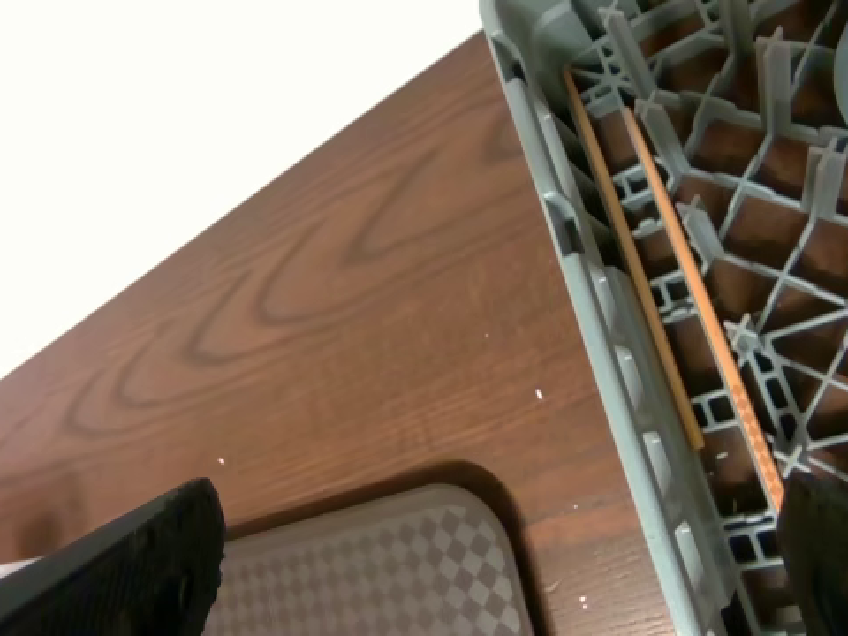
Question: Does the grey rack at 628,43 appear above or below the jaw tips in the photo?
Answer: Above

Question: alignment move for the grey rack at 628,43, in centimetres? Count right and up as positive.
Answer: +6.8, +7.6

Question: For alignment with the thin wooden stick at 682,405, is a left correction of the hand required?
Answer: No

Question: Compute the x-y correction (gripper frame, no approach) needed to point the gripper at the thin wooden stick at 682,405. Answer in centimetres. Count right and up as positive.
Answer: +10.0, -9.5

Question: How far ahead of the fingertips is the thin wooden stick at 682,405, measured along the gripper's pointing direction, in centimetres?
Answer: 18.0

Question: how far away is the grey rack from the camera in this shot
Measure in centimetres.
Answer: 28.5

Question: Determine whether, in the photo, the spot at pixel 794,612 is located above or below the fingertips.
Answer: Below

